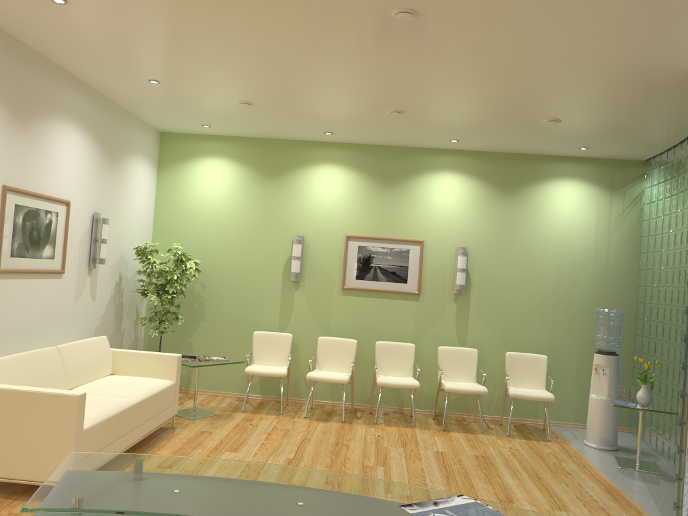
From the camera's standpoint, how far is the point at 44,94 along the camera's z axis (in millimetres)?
5144

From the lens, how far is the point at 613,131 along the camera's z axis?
20.2 ft

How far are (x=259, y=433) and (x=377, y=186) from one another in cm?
336

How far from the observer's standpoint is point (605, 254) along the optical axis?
738cm

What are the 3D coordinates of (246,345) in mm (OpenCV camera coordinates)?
(-1253, 1115, 7634)

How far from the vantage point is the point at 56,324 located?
5603 mm

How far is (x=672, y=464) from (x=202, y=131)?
6.48 meters

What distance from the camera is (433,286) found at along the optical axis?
751 cm

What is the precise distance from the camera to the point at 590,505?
471 centimetres

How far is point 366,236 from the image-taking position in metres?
7.56

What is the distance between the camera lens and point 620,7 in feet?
11.4

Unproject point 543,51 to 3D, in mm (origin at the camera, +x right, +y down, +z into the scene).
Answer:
(1405, -1457, 4202)

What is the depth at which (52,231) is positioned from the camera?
17.8 ft

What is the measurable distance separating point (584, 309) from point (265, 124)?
4.50 m

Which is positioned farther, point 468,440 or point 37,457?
point 468,440

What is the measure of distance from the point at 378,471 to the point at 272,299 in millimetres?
3061

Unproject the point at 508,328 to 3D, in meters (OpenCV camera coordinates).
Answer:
(2.05, 0.88, 7.43)

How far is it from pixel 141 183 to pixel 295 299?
238 cm

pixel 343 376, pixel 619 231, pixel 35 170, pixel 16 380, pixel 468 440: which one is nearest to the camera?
pixel 16 380

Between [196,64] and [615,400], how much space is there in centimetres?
509

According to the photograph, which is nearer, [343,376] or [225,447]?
[225,447]

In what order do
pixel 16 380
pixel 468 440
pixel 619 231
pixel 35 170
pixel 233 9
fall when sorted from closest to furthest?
pixel 233 9 → pixel 16 380 → pixel 35 170 → pixel 468 440 → pixel 619 231

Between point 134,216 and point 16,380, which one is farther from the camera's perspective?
point 134,216
